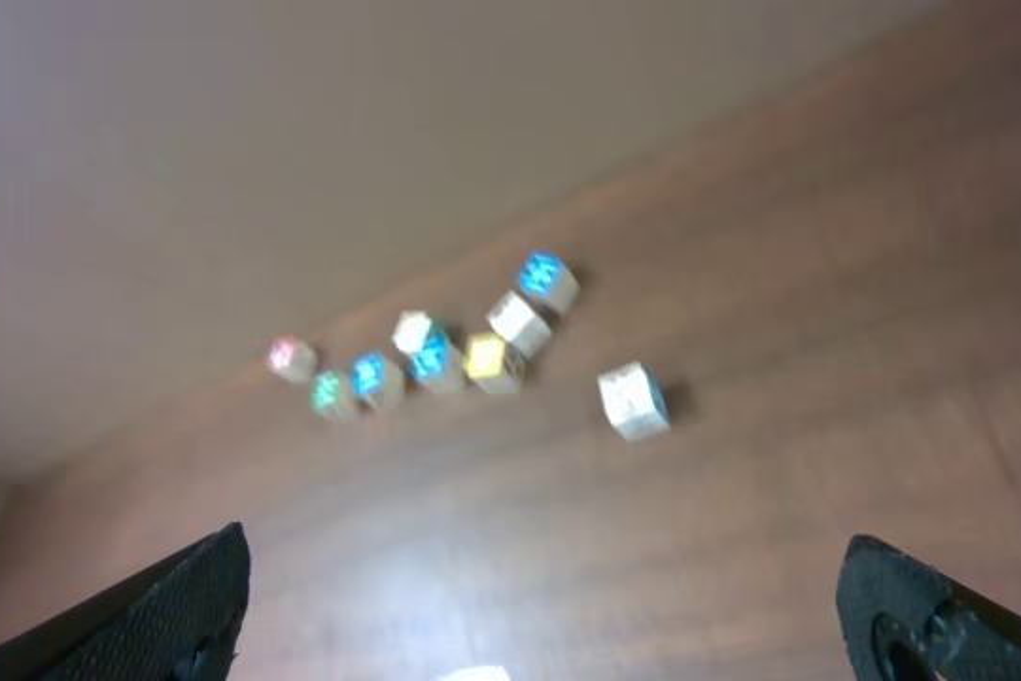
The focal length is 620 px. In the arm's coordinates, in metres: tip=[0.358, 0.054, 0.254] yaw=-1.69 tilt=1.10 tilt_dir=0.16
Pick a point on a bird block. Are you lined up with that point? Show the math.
Bird block: at (547, 282)
Where the gripper would land if it went straight down: below the picture
Offset right in the picture ≈ -0.130 m
Offset up in the picture ≈ 0.280 m
Picture right, in the arm's axes = (cos(yaw), sin(yaw)) = (cos(-1.69), sin(-1.69)) = (-0.119, -0.993)
Picture up, in the arm's axes = (-sin(yaw), cos(yaw)) = (0.993, -0.119)
Move = offset right * picture right + offset up * picture up = -0.130 * (-0.119, -0.993) + 0.280 * (0.993, -0.119) = (0.294, 0.096) m
New position = tip + move = (0.358, 0.054) + (0.294, 0.096) = (0.652, 0.150) m
Distance to move = sqrt(0.294^2 + 0.096^2) = 0.309 m
Lined up (within 0.02 m)? 0.309 >= 0.02, so no
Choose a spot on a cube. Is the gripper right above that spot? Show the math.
Cube: at (632, 396)
Where the gripper would land if it went straight down: below the picture
Offset right in the picture ≈ -0.068 m
Offset up in the picture ≈ 0.165 m
Picture right, in the arm's axes = (cos(yaw), sin(yaw)) = (cos(-1.69), sin(-1.69)) = (-0.119, -0.993)
Picture up, in the arm's axes = (-sin(yaw), cos(yaw)) = (0.993, -0.119)
Move = offset right * picture right + offset up * picture up = -0.068 * (-0.119, -0.993) + 0.165 * (0.993, -0.119) = (0.172, 0.048) m
New position = tip + move = (0.358, 0.054) + (0.172, 0.048) = (0.530, 0.102) m
Distance to move = sqrt(0.172^2 + 0.048^2) = 0.179 m
Lined up (within 0.02 m)? 0.179 >= 0.02, so no
